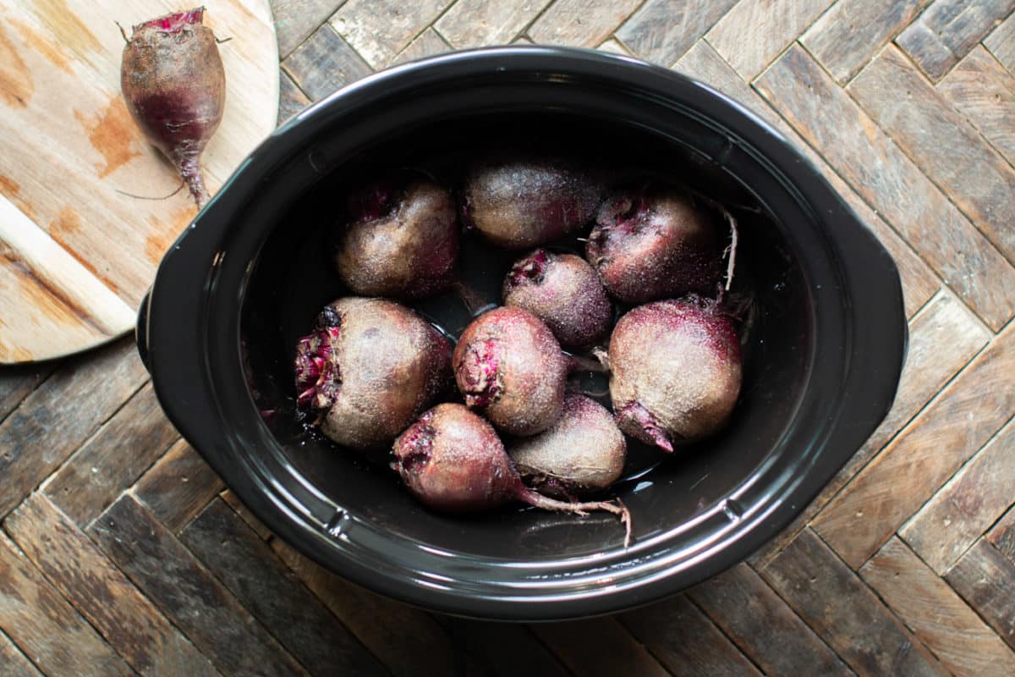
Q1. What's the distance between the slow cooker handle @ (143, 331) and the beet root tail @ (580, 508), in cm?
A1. About 23.5 cm, straight-line.

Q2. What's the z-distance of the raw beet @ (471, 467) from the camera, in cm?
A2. It's about 64.2 cm away.

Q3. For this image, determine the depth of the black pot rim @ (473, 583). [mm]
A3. Around 607 mm.

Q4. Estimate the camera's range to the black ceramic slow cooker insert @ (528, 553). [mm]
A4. Maybe 638 mm.

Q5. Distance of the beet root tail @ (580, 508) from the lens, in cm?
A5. Approximately 66.5 cm.

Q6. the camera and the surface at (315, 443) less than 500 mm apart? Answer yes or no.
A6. No.

